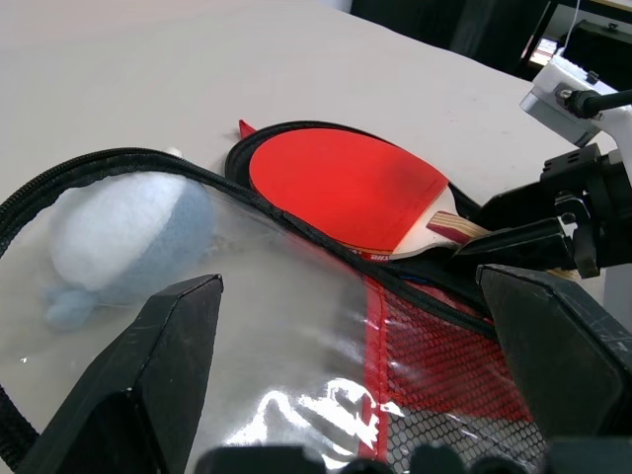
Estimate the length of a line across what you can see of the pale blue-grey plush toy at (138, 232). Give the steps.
True span ≈ 7.5 cm
Edges: (54, 266), (211, 204)
Apparent span = √((211 - 54)² + (266 - 204)²) = 169 px
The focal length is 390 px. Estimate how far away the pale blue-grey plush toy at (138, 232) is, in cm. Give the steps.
Depth = focal length × true span / apparent span = 390 × 7.5 / 169 = 17.3 cm
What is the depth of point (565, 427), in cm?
6.9
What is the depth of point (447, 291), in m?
0.223
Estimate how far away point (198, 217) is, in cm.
19.3
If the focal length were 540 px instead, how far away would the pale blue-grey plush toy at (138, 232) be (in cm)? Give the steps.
Depth = focal length × true span / apparent span = 540 × 7.5 / 169 = 24.0 cm
